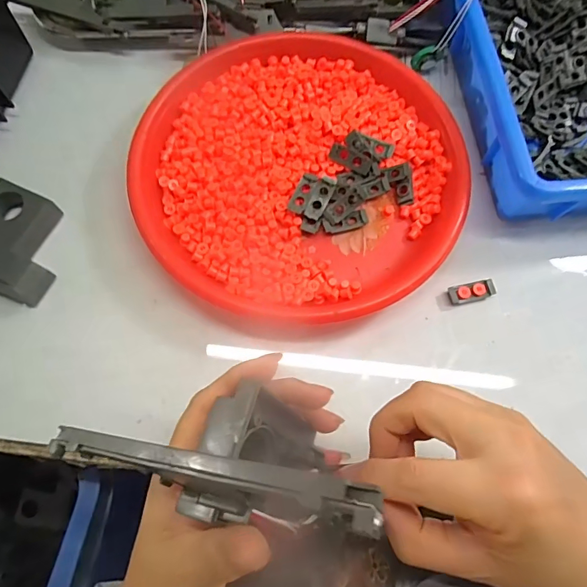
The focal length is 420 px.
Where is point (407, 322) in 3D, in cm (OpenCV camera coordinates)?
(8.7, 2.2, 32.4)

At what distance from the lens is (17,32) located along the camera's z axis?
1.206 feet

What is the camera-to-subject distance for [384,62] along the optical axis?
14.47 inches

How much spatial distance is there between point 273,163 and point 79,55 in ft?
0.759

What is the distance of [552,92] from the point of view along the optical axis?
0.369m

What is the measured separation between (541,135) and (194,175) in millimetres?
292

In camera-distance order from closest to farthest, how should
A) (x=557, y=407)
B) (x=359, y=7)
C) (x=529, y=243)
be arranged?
1. (x=557, y=407)
2. (x=529, y=243)
3. (x=359, y=7)

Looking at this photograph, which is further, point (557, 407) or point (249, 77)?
point (249, 77)

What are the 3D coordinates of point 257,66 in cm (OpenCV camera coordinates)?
(-3.2, -20.2, 37.7)

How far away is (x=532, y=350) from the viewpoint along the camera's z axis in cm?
31.6

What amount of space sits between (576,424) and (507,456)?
0.175 meters

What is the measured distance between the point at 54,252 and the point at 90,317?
0.209 feet

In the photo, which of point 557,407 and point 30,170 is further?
point 30,170

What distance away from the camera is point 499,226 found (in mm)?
345

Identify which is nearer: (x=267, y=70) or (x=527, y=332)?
(x=527, y=332)

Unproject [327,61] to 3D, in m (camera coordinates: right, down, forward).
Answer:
(0.030, -0.207, 0.377)

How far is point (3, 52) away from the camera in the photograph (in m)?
0.353

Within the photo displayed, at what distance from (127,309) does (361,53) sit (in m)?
0.293

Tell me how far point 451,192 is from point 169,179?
8.85 inches

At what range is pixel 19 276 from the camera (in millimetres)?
302

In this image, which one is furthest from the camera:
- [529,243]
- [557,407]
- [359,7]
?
[359,7]

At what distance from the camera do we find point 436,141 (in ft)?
1.139

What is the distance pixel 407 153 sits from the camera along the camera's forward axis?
0.354 metres
